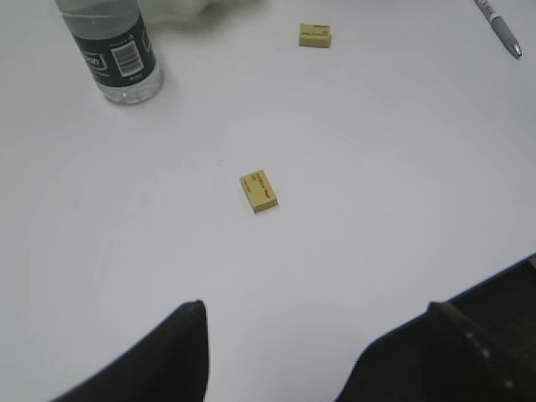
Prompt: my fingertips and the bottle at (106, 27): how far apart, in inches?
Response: 13.5 in

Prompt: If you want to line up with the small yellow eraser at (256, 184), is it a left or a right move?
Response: left

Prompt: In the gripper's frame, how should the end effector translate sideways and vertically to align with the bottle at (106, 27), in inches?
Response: left: 6.3 in; up: 2.9 in

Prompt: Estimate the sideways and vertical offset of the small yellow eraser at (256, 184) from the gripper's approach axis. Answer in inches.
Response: left: 1.7 in; down: 1.8 in

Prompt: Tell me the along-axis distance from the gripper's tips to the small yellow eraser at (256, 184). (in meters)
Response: 0.267 m

